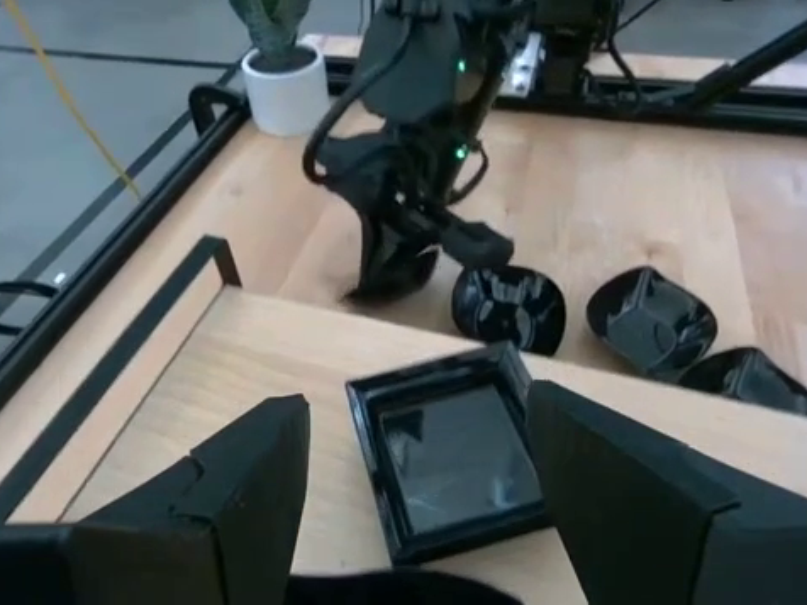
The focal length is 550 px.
A gripper closing on the shiny black dish at <653, 322> needs an opening of about 83 millimetres.
distance from the shiny black dish at <653, 322> to the square black plate at <438, 409> is roughly 272 millimetres
In terms of distance to the camera, between the square black plate at <438, 409> and the shiny black dish at <653, 322> the larger belongs to the shiny black dish.
